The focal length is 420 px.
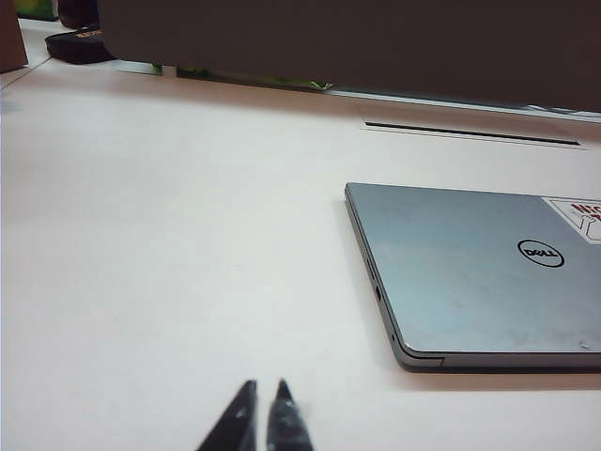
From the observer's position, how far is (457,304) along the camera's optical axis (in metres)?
0.320

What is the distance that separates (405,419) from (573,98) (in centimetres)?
80.0

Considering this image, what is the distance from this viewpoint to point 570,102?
2.694ft

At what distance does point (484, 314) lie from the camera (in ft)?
1.038

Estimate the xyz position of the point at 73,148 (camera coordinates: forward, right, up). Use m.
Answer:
(0.481, -0.264, 0.087)

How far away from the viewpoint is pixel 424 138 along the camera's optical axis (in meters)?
0.662

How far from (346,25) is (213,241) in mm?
495

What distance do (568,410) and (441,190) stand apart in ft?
0.838

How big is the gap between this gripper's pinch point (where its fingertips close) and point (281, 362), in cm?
19.3

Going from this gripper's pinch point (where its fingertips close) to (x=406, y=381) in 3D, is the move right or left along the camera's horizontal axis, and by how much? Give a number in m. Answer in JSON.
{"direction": "right", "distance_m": 0.073}

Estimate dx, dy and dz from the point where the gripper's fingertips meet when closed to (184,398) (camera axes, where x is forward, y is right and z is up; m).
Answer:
(0.156, -0.063, -0.063)

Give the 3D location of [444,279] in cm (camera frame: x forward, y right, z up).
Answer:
(34.4, 10.9, -4.3)

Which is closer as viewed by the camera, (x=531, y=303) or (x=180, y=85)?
(x=531, y=303)

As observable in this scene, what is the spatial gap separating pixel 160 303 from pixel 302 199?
19.9 cm

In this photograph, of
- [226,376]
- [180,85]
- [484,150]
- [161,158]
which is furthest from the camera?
[180,85]

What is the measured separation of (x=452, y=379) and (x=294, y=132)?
16.51 inches

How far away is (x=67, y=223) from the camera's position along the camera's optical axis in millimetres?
371

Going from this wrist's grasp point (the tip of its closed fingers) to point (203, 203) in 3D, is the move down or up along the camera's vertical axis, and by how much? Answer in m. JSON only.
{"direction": "up", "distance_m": 0.061}

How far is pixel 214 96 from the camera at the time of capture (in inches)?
27.12

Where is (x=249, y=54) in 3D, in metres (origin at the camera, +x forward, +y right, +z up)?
(0.722, -0.100, 0.290)

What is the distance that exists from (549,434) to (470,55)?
0.661 m

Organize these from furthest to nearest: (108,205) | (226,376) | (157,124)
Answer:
1. (157,124)
2. (108,205)
3. (226,376)

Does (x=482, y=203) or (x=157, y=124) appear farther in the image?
(x=157, y=124)

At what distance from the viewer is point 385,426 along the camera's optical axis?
25.3 centimetres

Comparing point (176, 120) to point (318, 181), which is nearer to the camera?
point (318, 181)

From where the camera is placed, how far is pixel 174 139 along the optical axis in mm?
538

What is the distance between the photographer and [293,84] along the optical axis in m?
0.773
